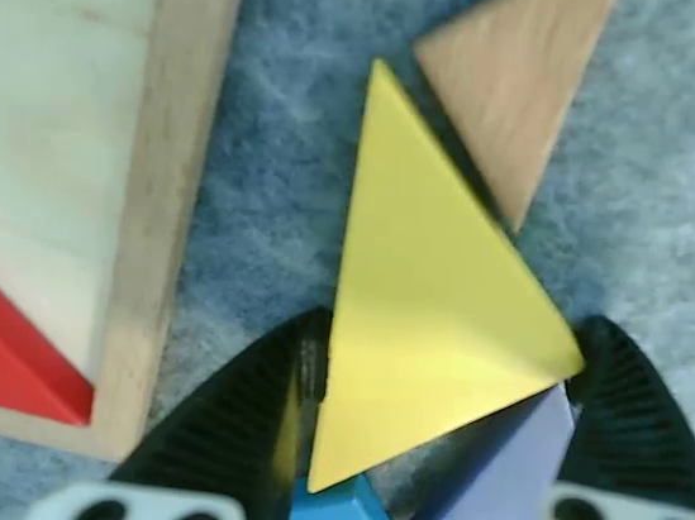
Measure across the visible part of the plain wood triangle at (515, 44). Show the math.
True size ≈ 1.9 cm
Edge pixels: (455, 19), (583, 73)
Size in pixels = sqrt((583 - 455)^2 + (73 - 19)^2) = 139 px
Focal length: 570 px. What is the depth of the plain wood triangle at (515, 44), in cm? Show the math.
Depth = focal length * true size / size in pixels = 570 * 1.9 / 139 = 7.8 cm
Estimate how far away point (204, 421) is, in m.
0.087
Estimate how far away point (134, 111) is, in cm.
9.1
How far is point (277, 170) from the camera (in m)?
0.098
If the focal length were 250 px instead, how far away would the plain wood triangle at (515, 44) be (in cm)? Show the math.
Depth = focal length * true size / size in pixels = 250 * 1.9 / 139 = 3.4 cm
